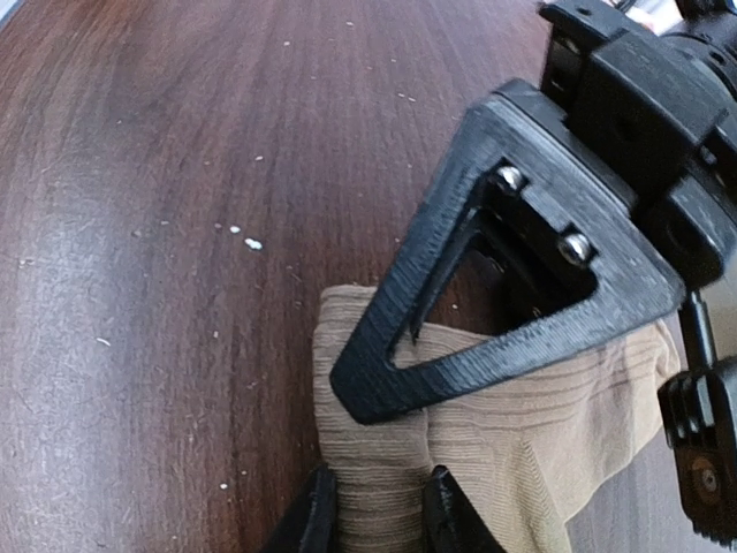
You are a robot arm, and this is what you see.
is the spot at <65, 274> nearer to camera compared to the spot at <134, 15> yes
The spot at <415, 381> — depth? Measure in centimetres. 8.4 cm
Checking: how far is the spot at <66, 138> from my camera right now? Measure in centimetres. 9.3 cm
I need to know: is the spot at <100, 394> over 19 cm from the camera? no
What is the distance between the spot at <415, 381> and the spot at <65, 274>, measured point to point? Measure in centimetres. 9.5 cm
If I'm looking through this camera, how far away is the spot at <682, 456>? Measure in centimetres. 8.5 cm
